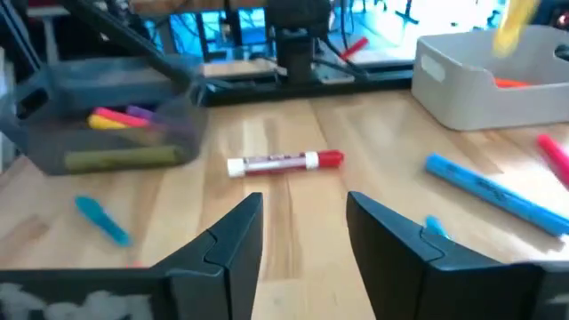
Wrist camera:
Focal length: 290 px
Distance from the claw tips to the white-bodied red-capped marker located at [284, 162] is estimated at 7.5 in.
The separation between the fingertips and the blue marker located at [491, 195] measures 9.0 in.
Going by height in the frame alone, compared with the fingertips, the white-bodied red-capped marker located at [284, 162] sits higher.
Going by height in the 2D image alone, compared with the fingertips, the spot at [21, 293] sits lower.
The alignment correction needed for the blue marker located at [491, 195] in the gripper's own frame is 6.9 in to the right and 2.6 in down.
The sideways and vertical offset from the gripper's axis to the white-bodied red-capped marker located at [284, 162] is 0.3 in to the left and 2.1 in down.
